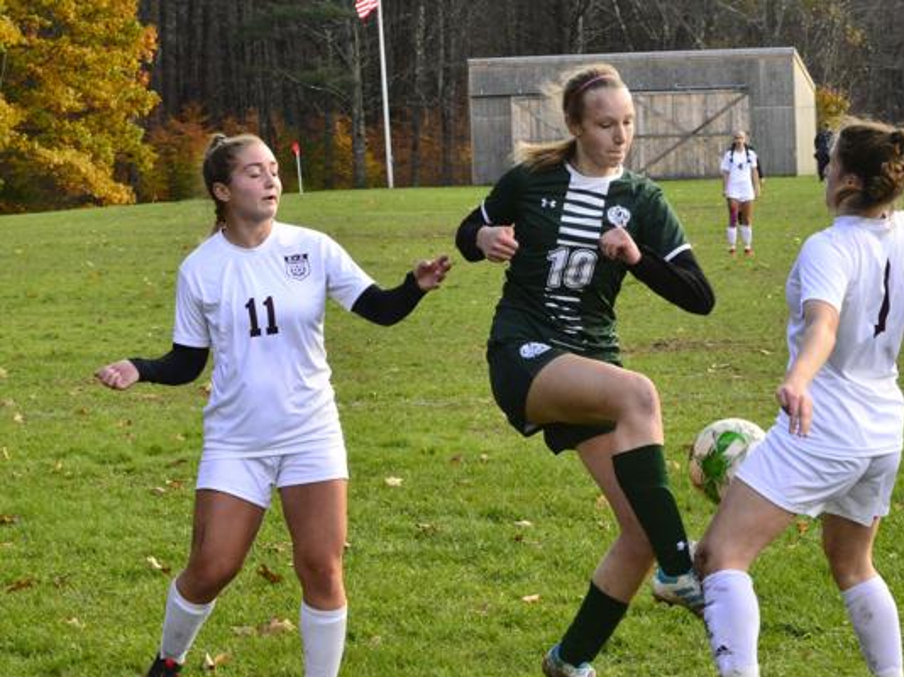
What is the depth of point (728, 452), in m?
10.55
